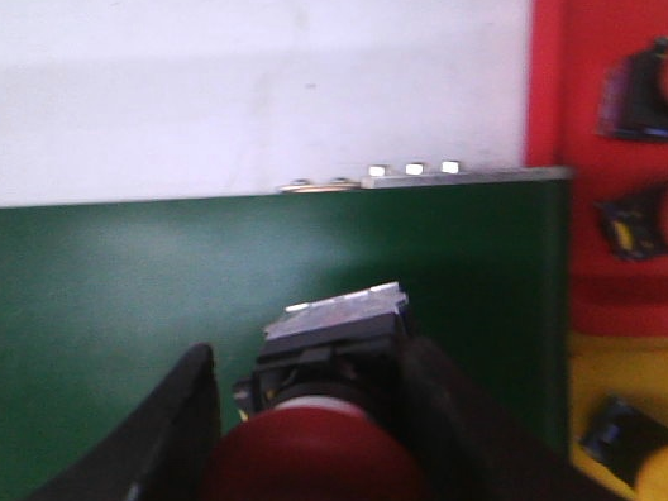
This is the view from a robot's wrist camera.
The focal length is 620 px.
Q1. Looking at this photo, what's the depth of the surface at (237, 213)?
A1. It's about 23.8 centimetres away.

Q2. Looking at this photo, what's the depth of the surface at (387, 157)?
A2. It's about 30.4 centimetres away.

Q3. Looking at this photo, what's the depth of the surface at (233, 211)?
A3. It's about 23.8 centimetres away.

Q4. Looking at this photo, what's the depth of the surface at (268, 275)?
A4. It's about 24.0 centimetres away.

